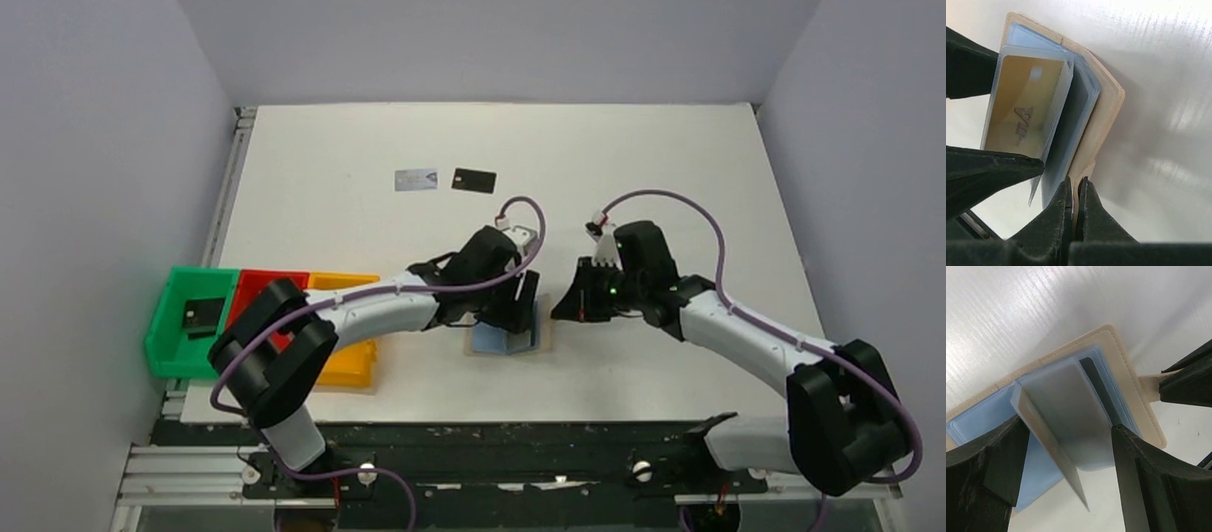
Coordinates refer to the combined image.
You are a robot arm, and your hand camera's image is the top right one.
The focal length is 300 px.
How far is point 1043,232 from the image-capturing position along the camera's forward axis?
85 millimetres

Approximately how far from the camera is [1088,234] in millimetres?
82

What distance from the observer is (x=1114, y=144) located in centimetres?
20.8

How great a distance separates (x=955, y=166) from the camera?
0.442 feet

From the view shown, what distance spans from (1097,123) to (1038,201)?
0.451ft

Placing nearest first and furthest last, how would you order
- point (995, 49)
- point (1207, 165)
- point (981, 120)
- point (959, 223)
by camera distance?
point (1207, 165)
point (995, 49)
point (981, 120)
point (959, 223)

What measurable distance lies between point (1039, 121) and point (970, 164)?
0.173 ft

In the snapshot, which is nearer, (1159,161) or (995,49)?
(1159,161)

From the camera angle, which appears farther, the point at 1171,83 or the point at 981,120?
the point at 981,120

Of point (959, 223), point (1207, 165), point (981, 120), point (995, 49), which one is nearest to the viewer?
point (1207, 165)

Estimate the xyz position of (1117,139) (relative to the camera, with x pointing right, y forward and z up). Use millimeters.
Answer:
(27, 207, -4)

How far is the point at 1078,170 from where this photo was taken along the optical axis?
16.1 cm

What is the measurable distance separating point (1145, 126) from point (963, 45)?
0.387 ft

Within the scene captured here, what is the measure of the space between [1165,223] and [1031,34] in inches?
6.21

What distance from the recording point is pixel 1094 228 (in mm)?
87

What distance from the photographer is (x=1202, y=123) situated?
17.0cm

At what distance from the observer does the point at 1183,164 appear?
0.593ft

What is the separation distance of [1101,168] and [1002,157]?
85 mm

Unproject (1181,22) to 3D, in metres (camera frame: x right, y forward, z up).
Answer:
(0.058, 0.170, 0.062)

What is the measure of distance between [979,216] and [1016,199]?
74mm

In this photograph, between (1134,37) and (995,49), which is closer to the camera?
(1134,37)

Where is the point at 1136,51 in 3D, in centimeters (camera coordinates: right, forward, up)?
(3.6, 18.8, 5.1)

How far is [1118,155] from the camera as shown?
208 millimetres
